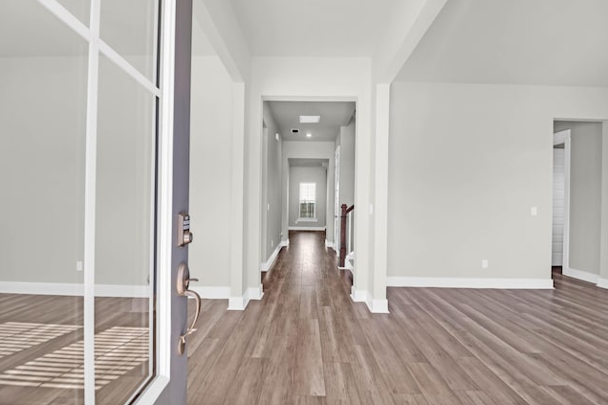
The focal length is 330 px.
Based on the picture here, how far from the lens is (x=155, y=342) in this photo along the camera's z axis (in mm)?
882

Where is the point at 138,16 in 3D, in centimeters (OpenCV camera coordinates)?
(-41, -46, 82)

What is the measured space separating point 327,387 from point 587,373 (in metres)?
1.78

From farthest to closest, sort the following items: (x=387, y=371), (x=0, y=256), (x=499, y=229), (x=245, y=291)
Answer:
(x=499, y=229) > (x=245, y=291) > (x=387, y=371) > (x=0, y=256)

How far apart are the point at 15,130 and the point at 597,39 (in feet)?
15.7

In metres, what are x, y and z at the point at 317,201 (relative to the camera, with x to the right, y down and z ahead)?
(0.57, -0.04, 13.55)

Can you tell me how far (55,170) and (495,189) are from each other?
508cm

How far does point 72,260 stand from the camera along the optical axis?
63cm

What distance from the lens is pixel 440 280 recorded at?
4.54 m

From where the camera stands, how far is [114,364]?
0.75 meters

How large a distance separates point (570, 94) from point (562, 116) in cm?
32

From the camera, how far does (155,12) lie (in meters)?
0.87

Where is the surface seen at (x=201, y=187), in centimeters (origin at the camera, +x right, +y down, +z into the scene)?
(-121, -18, 388)

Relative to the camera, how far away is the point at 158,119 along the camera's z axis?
2.89ft

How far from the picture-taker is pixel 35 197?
21.9 inches

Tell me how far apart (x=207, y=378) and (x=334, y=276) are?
3233 mm

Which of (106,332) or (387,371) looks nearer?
(106,332)

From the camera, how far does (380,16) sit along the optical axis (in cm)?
302

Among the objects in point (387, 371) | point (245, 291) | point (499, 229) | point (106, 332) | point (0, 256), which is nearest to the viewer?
point (0, 256)

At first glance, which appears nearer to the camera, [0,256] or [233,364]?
[0,256]

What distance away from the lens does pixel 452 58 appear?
3.85 m

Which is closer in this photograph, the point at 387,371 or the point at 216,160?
the point at 387,371

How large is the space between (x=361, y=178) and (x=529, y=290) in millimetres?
2820
